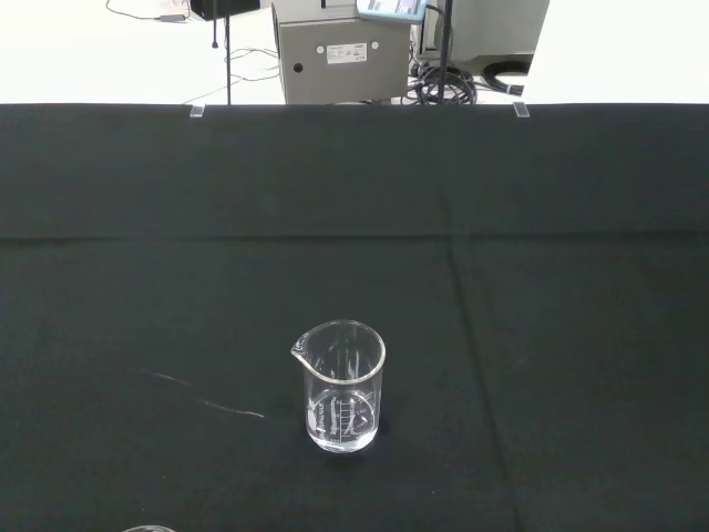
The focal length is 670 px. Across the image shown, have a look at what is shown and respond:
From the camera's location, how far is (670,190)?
0.89 metres

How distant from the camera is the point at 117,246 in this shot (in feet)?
2.55

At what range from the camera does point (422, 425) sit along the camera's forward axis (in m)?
0.60

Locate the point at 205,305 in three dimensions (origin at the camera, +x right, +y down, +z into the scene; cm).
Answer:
(-15.9, 4.0, 70.6)

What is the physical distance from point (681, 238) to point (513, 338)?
28.6cm

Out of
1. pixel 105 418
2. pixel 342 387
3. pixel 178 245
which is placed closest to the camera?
pixel 342 387

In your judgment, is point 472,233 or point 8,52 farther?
point 8,52

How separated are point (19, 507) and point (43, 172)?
0.49m

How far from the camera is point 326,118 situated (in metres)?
1.02

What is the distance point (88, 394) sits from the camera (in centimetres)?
61.6

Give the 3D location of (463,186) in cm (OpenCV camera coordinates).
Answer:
(13.9, -10.6, 88.8)

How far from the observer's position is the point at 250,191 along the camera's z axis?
2.849ft

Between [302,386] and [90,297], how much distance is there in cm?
25.5

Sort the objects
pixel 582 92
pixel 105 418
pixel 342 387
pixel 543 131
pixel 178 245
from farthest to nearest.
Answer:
1. pixel 582 92
2. pixel 543 131
3. pixel 178 245
4. pixel 105 418
5. pixel 342 387

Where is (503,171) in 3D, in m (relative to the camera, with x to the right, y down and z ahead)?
(0.198, -0.130, 0.919)

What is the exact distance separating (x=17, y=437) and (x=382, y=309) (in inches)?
13.98

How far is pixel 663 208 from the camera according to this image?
2.825 ft

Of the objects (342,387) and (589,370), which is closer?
(342,387)

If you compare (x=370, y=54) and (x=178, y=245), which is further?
(x=370, y=54)

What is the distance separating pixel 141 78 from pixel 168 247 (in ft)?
6.76

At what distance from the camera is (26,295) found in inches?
27.97

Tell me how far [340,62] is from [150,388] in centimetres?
177.6

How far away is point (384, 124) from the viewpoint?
1.01 meters
